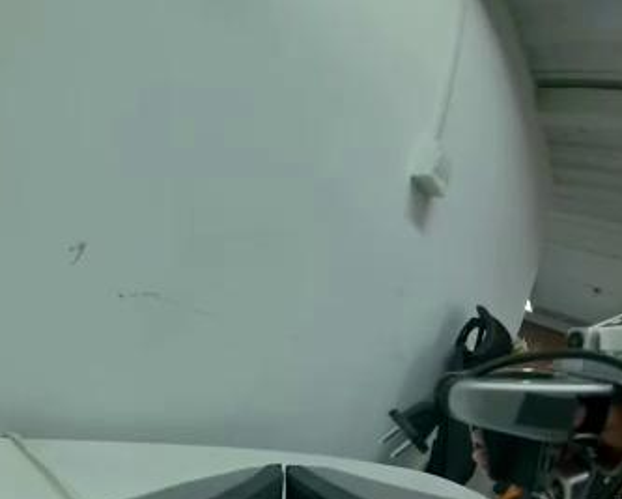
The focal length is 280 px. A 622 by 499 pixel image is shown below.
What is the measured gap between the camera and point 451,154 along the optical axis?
709mm

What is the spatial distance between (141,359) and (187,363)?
0.204 ft

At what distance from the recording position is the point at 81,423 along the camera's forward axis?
0.228 metres

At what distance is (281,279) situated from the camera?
0.412 m

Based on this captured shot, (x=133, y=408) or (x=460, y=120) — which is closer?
(x=133, y=408)

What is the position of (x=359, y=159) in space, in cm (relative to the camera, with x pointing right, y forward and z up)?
(8.3, 49.5, 15.5)

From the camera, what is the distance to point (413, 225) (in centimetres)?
62.7

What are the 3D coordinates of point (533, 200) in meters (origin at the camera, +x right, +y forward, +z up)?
(1.291, 1.490, 0.349)

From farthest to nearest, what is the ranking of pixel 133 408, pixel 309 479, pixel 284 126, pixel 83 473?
pixel 284 126 > pixel 133 408 > pixel 83 473 > pixel 309 479

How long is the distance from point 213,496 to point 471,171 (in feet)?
3.133

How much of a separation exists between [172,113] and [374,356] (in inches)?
22.64

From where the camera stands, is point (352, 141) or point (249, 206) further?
point (352, 141)

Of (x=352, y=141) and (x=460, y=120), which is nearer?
(x=352, y=141)

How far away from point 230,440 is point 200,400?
0.101 meters

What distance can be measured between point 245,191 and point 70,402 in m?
0.340

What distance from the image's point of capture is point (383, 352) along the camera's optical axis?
616 mm

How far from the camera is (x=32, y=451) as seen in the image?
0.160 metres

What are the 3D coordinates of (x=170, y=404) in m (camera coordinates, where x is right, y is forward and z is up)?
(-0.188, 0.306, -0.199)

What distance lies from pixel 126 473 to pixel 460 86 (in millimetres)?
1054

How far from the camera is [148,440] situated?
0.921 ft

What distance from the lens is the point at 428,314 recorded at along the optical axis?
738 millimetres

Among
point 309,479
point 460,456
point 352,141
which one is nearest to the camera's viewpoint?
point 309,479

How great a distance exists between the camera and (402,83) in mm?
555
